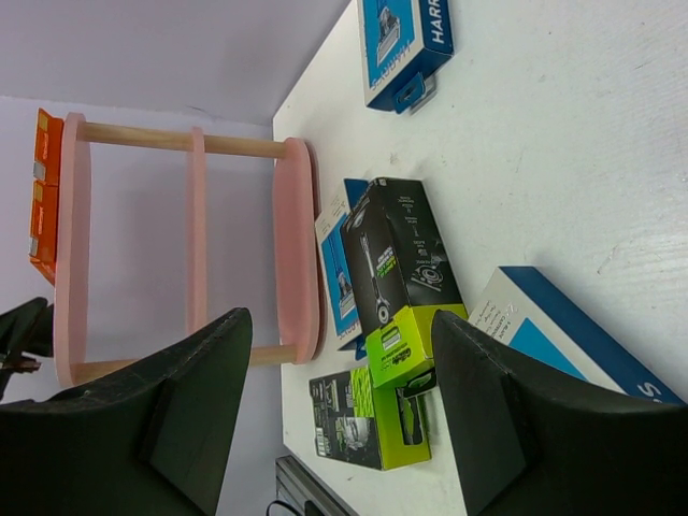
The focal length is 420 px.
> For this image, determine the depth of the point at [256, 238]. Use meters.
About 0.934m
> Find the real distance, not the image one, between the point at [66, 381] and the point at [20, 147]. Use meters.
About 0.492m
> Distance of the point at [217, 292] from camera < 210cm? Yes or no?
Yes
